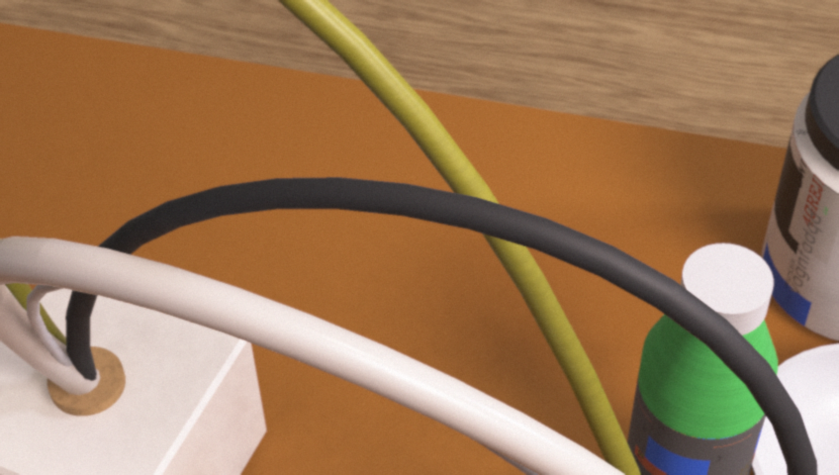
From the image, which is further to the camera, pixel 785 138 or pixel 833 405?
pixel 785 138

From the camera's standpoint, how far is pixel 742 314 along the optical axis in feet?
1.610

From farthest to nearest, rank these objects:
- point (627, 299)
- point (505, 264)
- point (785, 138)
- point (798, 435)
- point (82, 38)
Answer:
point (785, 138)
point (82, 38)
point (627, 299)
point (505, 264)
point (798, 435)

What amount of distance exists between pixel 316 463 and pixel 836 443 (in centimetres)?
22.0

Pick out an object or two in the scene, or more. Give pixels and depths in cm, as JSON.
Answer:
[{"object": "bottle", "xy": [694, 385], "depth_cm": 51.6}]

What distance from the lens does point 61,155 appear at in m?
0.753

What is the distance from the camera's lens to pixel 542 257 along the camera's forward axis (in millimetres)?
704

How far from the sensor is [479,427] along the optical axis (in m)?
0.430

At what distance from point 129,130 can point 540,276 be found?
14.75 inches

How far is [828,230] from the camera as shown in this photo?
0.619m

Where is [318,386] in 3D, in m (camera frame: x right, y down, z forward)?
(-0.045, 0.066, 0.659)

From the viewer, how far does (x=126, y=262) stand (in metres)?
0.420

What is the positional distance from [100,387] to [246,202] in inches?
7.17

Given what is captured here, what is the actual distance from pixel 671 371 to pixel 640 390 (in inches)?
1.05

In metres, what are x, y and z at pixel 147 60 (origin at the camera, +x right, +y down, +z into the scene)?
(-0.145, -0.094, 0.797)

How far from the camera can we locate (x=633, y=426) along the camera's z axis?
563 millimetres

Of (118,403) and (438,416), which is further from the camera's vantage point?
(118,403)

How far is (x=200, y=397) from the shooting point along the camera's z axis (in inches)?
22.44
